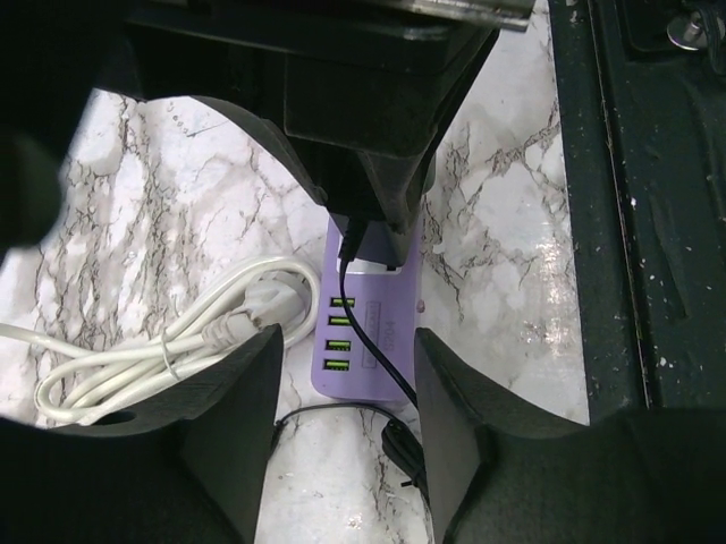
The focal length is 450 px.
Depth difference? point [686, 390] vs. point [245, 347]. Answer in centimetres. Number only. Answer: 9.1
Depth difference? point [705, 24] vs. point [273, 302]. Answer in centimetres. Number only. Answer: 4.4
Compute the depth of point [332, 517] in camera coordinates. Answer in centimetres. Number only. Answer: 22.0
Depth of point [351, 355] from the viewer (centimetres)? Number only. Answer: 21.5
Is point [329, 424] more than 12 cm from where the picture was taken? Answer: yes
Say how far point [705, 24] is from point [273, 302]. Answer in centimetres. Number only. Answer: 30.3
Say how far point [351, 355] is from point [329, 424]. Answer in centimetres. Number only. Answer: 4.7
